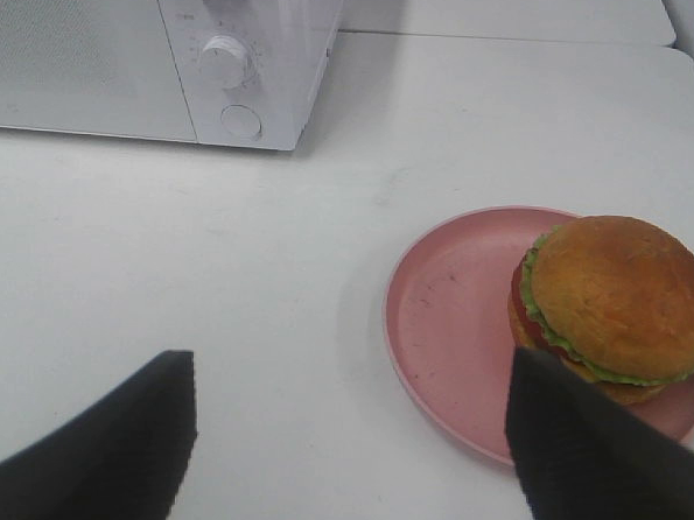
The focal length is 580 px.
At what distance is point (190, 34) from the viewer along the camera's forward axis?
45.1 cm

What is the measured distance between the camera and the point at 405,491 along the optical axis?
1.129 ft

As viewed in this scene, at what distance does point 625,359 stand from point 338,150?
1.056 feet

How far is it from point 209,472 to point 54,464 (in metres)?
0.301

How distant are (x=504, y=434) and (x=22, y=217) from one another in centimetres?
42.6

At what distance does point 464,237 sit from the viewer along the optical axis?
45.3 centimetres

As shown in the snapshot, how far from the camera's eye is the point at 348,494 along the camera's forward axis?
0.344m

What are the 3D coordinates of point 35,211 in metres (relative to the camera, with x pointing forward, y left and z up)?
(0.509, 0.269, 0.042)

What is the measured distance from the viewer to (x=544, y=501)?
0.344ft

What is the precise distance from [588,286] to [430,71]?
38.0 centimetres

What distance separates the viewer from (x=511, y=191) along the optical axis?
0.507m

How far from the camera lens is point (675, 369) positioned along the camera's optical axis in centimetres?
31.7

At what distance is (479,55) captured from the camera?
651mm

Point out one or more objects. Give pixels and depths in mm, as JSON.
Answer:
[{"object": "round pink plate", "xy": [446, 334], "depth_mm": 412}, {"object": "burger", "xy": [619, 303], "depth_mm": 318}]

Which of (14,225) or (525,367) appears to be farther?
(14,225)

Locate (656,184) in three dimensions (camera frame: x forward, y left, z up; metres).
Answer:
(0.507, -0.269, 0.066)

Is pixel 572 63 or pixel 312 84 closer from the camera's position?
pixel 312 84

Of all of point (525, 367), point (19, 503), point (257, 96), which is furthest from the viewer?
point (257, 96)
